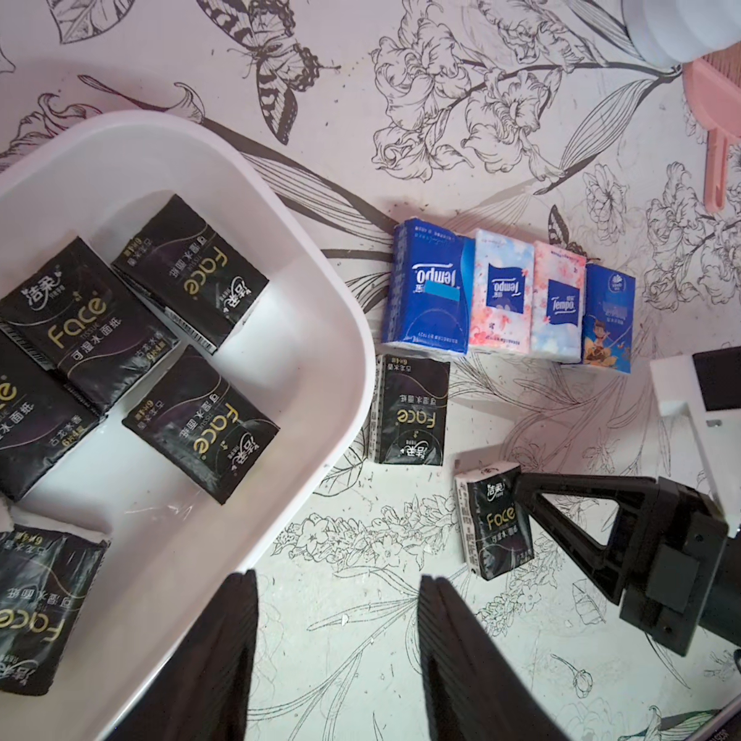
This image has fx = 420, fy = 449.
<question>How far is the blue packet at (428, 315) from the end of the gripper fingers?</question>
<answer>0.181m from the fingertips.</answer>
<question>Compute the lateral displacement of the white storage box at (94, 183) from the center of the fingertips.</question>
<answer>Around 0.107m left.</answer>
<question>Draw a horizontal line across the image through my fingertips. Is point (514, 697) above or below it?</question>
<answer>In the image, point (514, 697) is below the fingertips.</answer>
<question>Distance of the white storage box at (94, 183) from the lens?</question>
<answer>0.181m or so.</answer>
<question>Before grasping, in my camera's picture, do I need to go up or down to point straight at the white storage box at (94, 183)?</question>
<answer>Shift up, then it points at the white storage box at (94, 183).</answer>
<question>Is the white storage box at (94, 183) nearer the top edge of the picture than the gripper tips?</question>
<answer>Yes.</answer>
